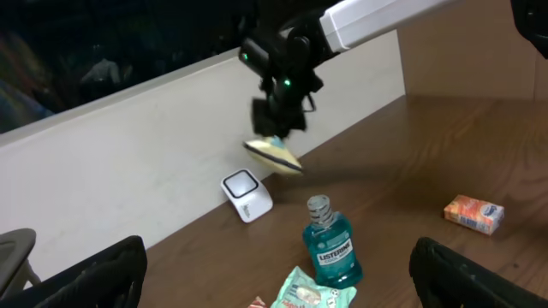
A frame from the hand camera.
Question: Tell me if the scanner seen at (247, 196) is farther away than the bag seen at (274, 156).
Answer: Yes

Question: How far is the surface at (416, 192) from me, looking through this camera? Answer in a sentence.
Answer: I'd say 23.5 in.

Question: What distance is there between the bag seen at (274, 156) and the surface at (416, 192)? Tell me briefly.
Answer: roughly 12.8 in

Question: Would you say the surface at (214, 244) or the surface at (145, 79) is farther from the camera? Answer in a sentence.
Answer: The surface at (145, 79) sits farther back.

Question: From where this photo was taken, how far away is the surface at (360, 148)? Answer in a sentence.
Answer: I'd say 32.8 in.

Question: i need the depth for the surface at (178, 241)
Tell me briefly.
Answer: Roughly 27.3 in from the viewpoint.

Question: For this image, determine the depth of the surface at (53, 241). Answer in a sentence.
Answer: It's roughly 23.7 in from the lens.

